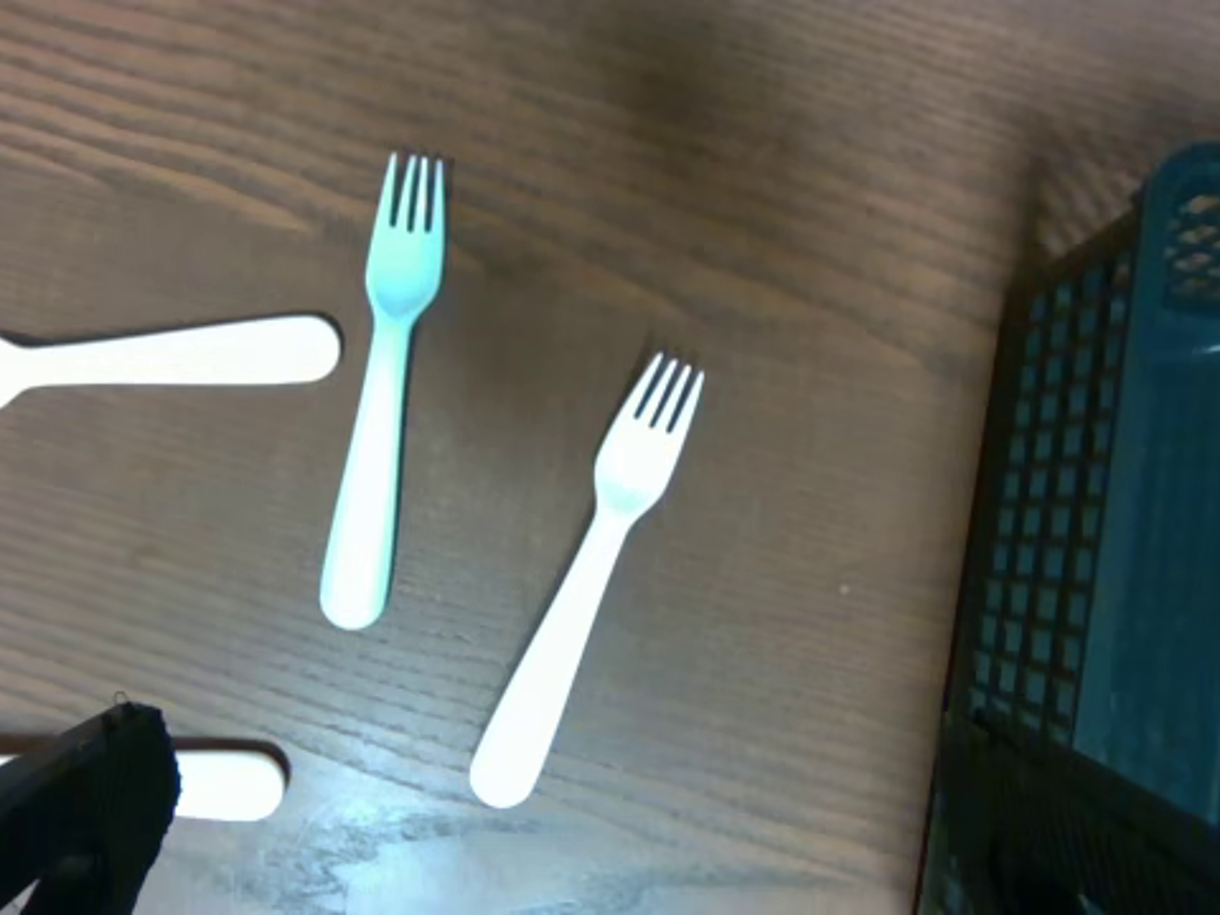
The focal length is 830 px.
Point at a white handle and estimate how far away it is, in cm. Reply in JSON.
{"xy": [509, 758], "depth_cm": 28.0}
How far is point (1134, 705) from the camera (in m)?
0.287
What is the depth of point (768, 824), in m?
0.284
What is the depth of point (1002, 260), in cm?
29.9
